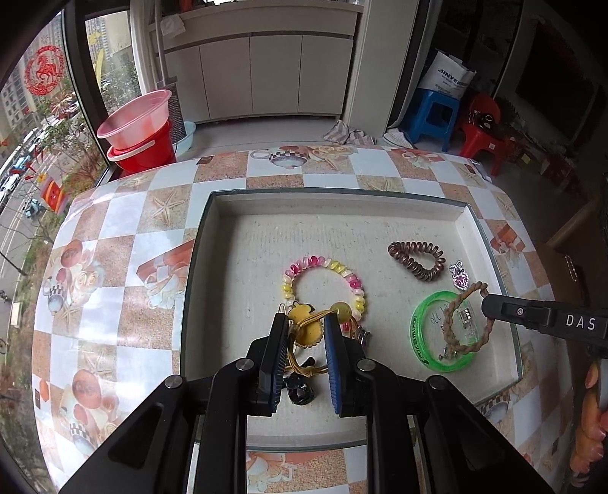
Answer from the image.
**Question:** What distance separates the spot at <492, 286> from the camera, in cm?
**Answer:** 19.2 cm

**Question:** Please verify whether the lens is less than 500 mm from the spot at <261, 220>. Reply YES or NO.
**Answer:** YES

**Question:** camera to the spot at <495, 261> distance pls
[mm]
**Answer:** 190 mm

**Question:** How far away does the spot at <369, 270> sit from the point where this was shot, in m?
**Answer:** 0.210 m

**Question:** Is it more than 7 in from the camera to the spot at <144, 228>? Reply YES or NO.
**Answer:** YES

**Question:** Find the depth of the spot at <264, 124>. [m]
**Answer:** 1.345 m

